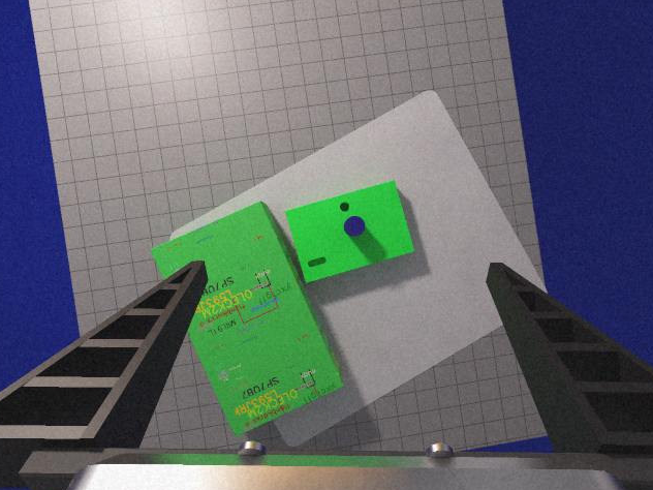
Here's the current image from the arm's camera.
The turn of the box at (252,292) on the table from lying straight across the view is 66 degrees.
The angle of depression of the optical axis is 89 degrees.
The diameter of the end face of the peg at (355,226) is 2.5cm.
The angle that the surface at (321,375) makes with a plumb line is 90 degrees.
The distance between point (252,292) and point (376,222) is 17.6cm.
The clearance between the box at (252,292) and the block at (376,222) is 0.6cm.
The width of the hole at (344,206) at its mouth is 1.2cm.
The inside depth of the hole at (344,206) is 1.9cm.
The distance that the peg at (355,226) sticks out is 2.9cm.
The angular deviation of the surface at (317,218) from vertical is 90 degrees.
